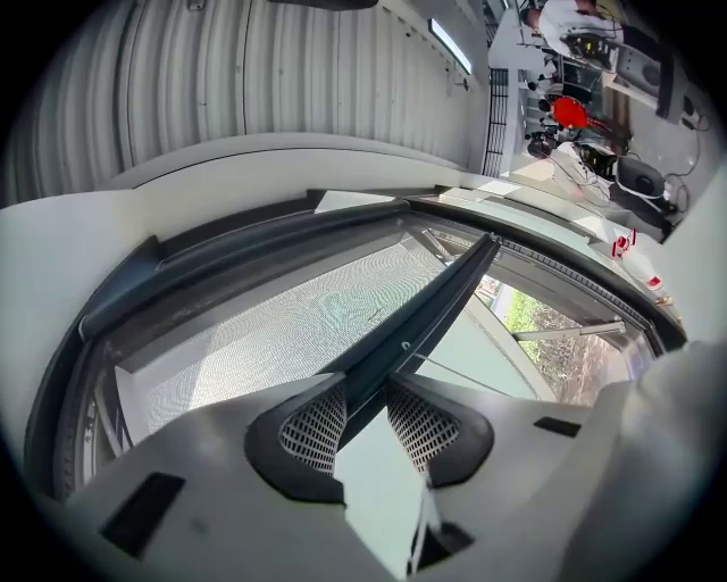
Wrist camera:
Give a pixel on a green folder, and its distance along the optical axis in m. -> not in view
What's the depth to point column 416, row 302? Answer in m. Just the number. -> 0.152
Is the distance from the camera to the bar at column 443, row 308 smaller than the distance from the camera to point column 367, row 325? (Y/N) -> Y
